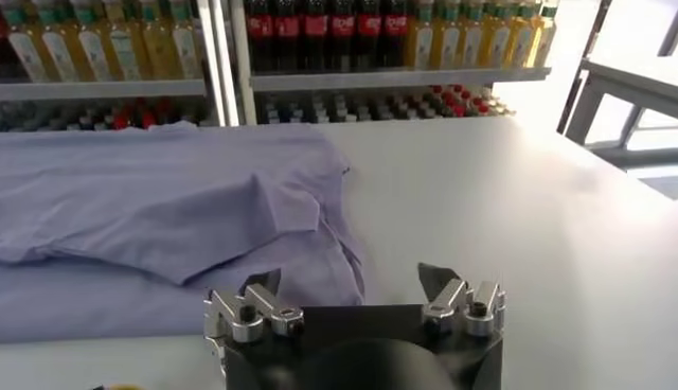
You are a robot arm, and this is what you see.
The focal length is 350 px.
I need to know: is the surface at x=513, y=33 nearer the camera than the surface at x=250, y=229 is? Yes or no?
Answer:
No
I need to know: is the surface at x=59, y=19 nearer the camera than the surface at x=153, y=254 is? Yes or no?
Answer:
No
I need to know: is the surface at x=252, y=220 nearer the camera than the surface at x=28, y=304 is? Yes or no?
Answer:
No
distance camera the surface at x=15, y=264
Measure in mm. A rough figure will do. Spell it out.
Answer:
Two hundred fifty-two millimetres
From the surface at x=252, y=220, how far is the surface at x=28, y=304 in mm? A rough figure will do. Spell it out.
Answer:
One hundred fifty-two millimetres
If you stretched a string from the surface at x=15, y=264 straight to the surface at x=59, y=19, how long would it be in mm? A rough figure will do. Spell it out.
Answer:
Eight hundred seventy-two millimetres
